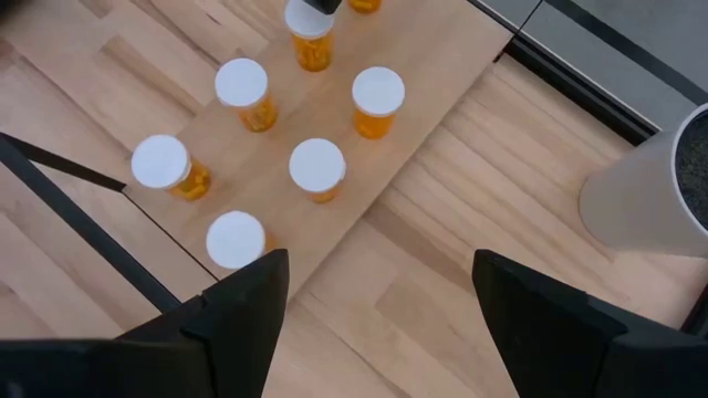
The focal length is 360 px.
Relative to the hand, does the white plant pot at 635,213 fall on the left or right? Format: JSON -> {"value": "right"}
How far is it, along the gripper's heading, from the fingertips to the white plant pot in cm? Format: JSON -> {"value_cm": 20.1}
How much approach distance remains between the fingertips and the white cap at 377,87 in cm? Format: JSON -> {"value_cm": 23.1}
